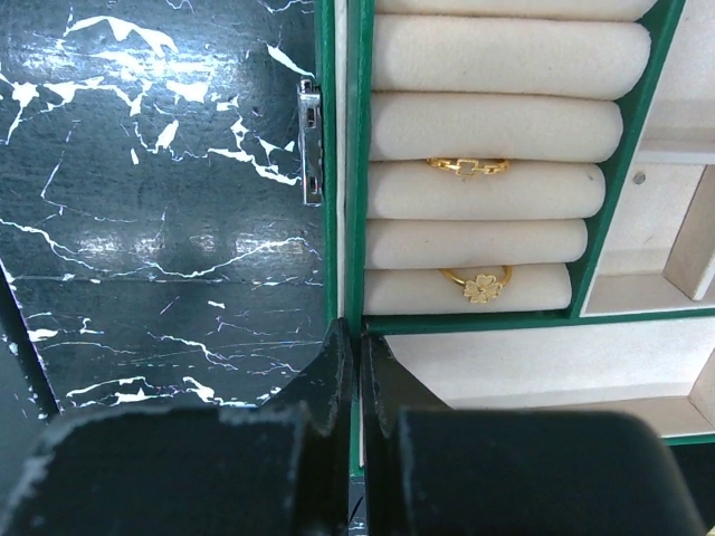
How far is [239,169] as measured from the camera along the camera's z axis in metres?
0.182

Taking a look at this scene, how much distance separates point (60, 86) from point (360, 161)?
0.129m

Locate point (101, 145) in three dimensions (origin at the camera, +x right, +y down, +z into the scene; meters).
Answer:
(-0.102, -0.050, 0.170)

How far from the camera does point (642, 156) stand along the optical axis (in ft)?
0.407

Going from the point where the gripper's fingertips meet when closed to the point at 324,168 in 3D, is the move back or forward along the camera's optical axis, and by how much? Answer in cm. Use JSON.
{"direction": "back", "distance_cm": 2.0}

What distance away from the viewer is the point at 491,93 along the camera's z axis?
10.3cm

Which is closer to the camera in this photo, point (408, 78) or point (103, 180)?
point (408, 78)

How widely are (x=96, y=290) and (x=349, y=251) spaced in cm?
14.9

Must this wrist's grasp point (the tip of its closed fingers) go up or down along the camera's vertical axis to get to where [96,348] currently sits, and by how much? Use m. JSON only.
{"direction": "down", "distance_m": 0.020}

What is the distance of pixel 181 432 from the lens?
33mm

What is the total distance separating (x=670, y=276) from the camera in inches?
5.72

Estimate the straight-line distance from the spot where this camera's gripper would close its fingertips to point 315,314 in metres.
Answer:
0.082

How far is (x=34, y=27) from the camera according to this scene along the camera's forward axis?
0.147m

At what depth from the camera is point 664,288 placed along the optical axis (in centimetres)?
14.4

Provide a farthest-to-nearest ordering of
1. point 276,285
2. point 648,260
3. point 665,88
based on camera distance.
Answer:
point 276,285
point 648,260
point 665,88

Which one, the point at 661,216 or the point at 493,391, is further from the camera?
the point at 493,391

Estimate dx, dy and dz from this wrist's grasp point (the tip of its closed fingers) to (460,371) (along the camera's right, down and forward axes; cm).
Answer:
(3.8, 1.7, 1.1)

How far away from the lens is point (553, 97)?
10.4cm

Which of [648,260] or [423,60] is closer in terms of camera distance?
[423,60]

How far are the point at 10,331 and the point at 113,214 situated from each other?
86 millimetres

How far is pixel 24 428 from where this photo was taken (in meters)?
0.242

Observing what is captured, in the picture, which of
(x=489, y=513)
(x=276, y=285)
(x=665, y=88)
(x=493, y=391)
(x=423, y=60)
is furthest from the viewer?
(x=276, y=285)

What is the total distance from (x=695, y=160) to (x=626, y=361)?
0.252 feet

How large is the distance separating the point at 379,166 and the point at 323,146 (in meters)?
0.025

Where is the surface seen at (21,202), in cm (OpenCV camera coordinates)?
(-14.0, -2.9, 17.8)

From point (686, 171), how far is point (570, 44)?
0.067m

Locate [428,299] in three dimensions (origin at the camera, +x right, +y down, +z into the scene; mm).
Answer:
(19, 8, 126)
